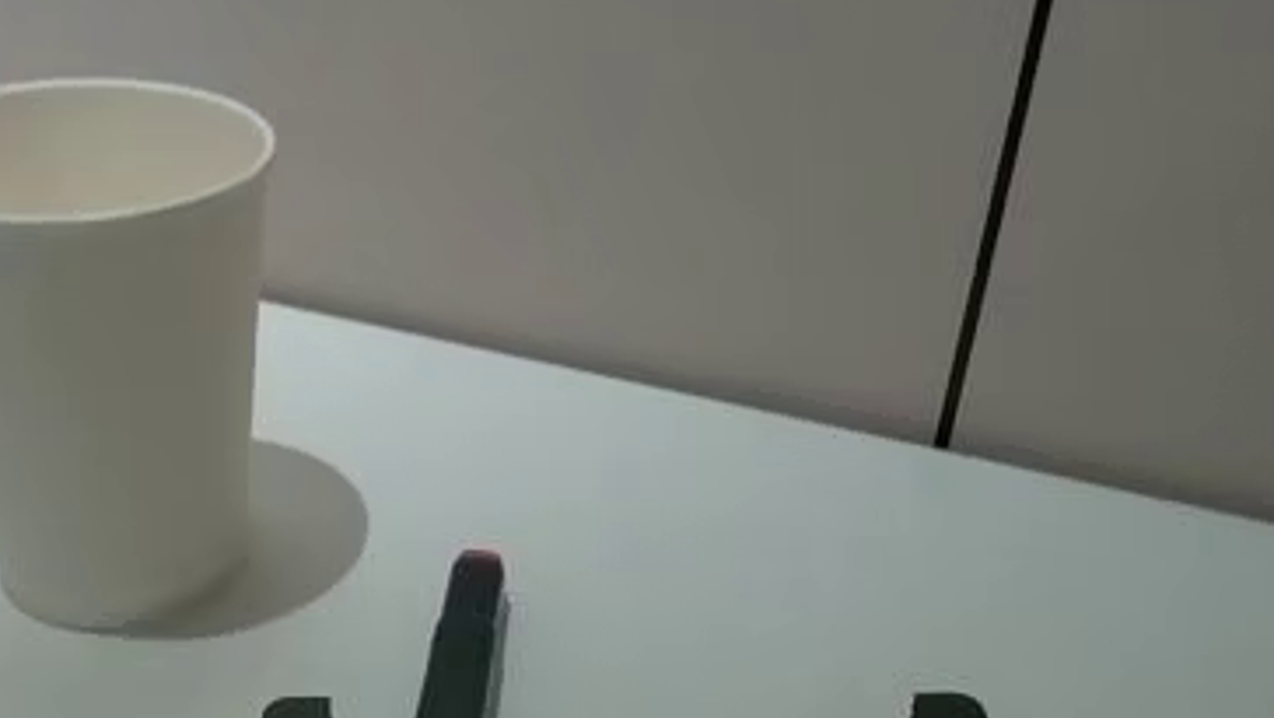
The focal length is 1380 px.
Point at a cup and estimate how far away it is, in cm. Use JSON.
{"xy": [75, 225], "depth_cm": 26.6}
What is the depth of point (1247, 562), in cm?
38.4
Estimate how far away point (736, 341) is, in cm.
43.9
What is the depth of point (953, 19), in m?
0.368
